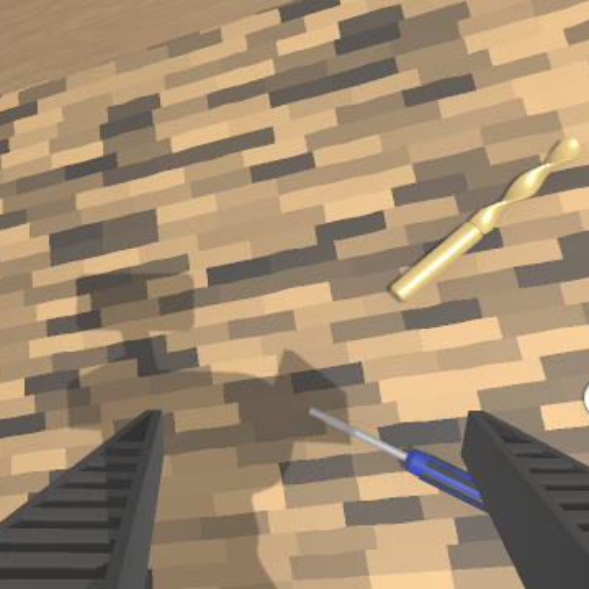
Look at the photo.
the screwdriver at <419, 463> alignment move from the gripper's centerline: right: 3.1 inches, then down: 4.5 inches
camera depth of the drill bit at <481, 223>: 12.8 inches
the screwdriver at <419, 463> forward separation from the gripper tips along the gripper's pointing direction: 5.3 inches
TCP to the spot at pixel <244, 411> along tool axis: 7.2 inches
the spot at pixel <282, 64> along-axis offset from fingertips: 12.3 inches
sideways move to the drill bit at <481, 223>: right: 4.8 inches
lateral gap from the jaws to the spot at pixel <244, 411>: left: 0.4 inches
